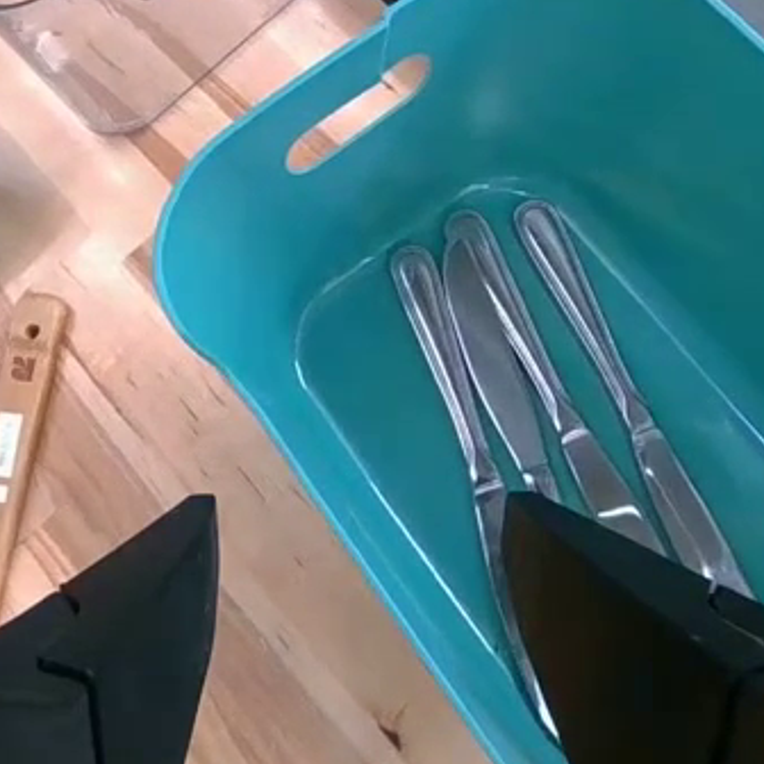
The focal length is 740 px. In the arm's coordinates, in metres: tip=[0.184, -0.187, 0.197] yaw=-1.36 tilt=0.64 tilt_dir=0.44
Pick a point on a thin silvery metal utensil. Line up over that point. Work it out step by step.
Thin silvery metal utensil: at (701, 544)
Spot straight below the gripper: (409, 565)
Error right in the picture ≈ 0.116 m
Error up in the picture ≈ 0.008 m
Picture right, in the arm's axes = (cos(yaw), sin(yaw)) = (cos(-1.36), sin(-1.36)) = (0.209, -0.978)
Picture up, in the arm's axes = (-sin(yaw), cos(yaw)) = (0.978, 0.209)
Move = error right * picture right + error up * picture up = 0.116 * (0.209, -0.978) + 0.008 * (0.978, 0.209) = (0.032, -0.112) m
New position = tip + move = (0.184, -0.187) + (0.032, -0.112) = (0.216, -0.299) m
Length of the move = sqrt(0.032^2 + (-0.112)^2) = 0.116 m
Lined up already (within 0.02 m)? 0.116 >= 0.02, so no
